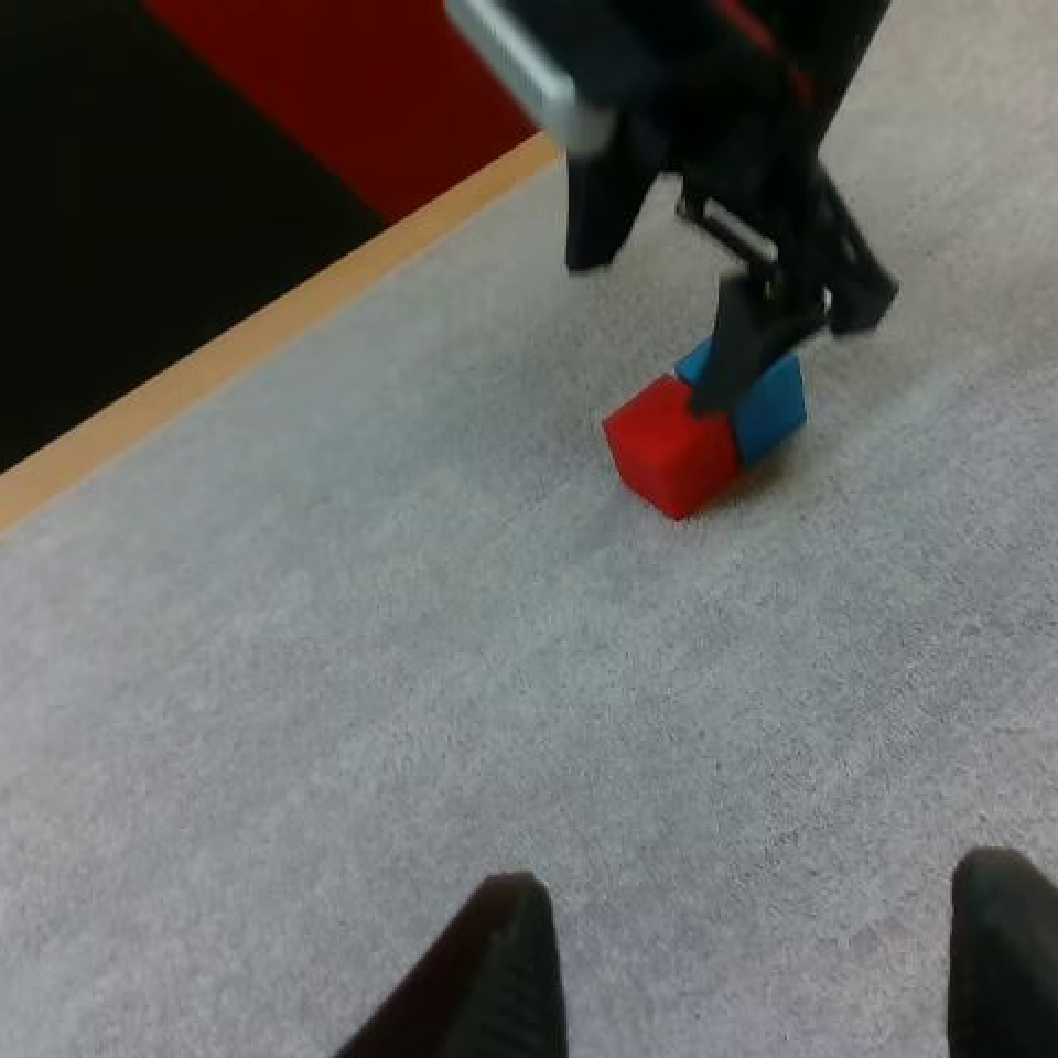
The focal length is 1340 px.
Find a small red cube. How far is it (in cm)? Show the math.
Position in the image: (673, 457)
Edges: (634, 396), (712, 498)
Size in pixels = √((712 - 634)² + (498 - 396)²) = 128 px
Real size ≈ 5.4 cm
Depth = focal length · real size / size in pixels = 1340 · 5.4 / 128 = 56.5 cm
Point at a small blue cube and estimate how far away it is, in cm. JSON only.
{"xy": [772, 408], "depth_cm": 56.8}
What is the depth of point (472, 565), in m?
0.574
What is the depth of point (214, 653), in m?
0.569
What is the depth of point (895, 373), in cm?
60.1
